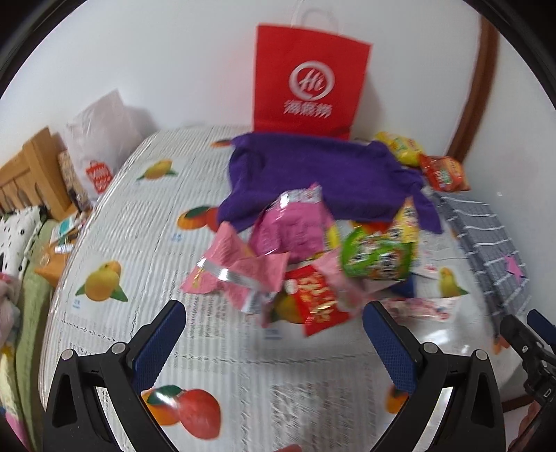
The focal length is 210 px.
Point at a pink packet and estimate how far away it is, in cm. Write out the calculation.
Position in the image: (294, 225)
Edge pixels: (278, 198), (302, 260)
Size in the image = sqrt((302 - 278)^2 + (260 - 198)^2) = 66 px
Physical size ≈ 7.5 cm
Distance = focal length * physical size / size in the image = 210 * 7.5 / 66 = 23.9 cm
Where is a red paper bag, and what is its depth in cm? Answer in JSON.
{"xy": [309, 74], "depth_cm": 31.4}
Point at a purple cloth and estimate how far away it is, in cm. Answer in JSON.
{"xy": [364, 182], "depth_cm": 37.0}
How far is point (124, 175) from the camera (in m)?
0.346
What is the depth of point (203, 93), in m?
0.431
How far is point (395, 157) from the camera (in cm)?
40.0
